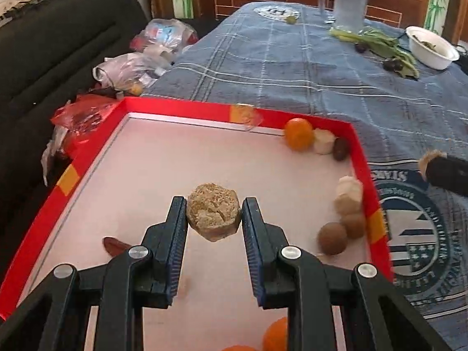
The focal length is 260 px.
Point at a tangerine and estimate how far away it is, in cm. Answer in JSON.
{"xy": [299, 131], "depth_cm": 23.8}
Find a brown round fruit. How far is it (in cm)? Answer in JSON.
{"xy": [331, 238], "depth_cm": 15.8}
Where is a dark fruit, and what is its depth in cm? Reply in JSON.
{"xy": [340, 148], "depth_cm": 23.6}
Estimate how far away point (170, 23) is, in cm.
96.2
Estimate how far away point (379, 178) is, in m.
0.221
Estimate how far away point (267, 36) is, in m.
0.492
